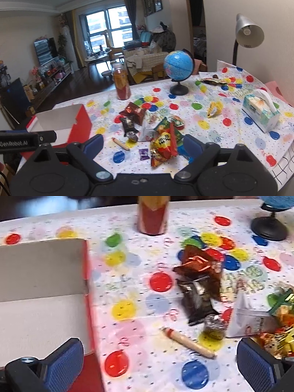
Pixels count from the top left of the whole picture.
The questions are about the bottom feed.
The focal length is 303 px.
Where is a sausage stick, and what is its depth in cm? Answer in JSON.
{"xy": [188, 343], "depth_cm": 42.3}
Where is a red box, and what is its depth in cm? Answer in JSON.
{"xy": [89, 382], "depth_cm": 31.5}
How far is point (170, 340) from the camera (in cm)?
43.4
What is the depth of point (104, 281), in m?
0.526
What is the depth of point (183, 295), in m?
0.507
